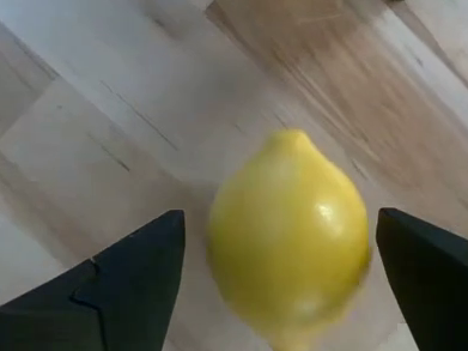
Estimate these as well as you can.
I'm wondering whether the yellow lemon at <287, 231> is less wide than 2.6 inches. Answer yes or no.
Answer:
yes
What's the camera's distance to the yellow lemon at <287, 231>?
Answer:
roughly 3.7 inches
